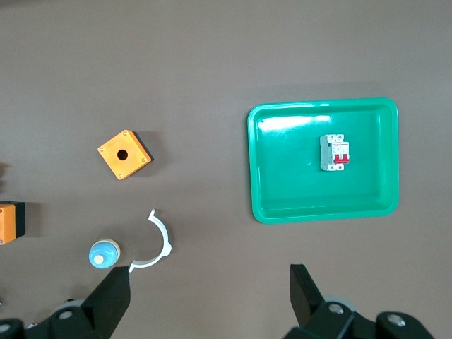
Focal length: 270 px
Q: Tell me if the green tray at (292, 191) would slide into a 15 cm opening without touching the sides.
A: No.
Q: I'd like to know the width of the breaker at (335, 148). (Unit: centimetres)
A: Probably around 6 cm.
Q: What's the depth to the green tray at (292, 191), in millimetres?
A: 633 mm, roughly.
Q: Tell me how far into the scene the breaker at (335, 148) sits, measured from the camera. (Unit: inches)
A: Roughly 22 in from the viewpoint.
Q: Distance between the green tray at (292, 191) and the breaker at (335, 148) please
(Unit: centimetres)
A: Around 14 cm, point to point.
